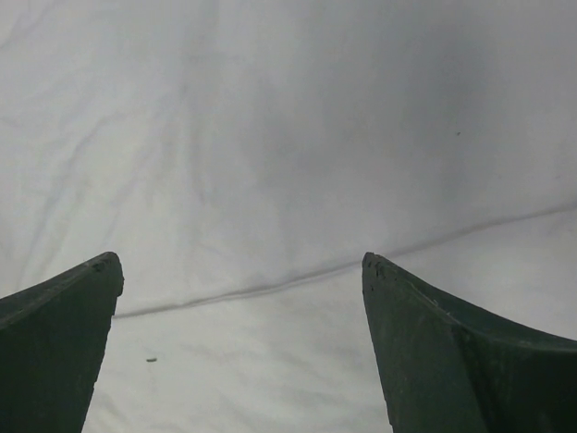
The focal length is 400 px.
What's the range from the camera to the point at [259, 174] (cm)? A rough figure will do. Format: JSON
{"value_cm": 20}
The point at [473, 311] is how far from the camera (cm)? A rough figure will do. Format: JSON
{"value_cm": 9}
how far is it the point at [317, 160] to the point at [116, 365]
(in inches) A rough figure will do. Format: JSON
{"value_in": 9}
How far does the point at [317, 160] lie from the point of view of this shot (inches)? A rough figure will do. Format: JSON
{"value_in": 7}
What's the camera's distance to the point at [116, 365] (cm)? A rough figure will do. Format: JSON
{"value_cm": 29}
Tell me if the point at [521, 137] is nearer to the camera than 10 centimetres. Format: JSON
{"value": false}
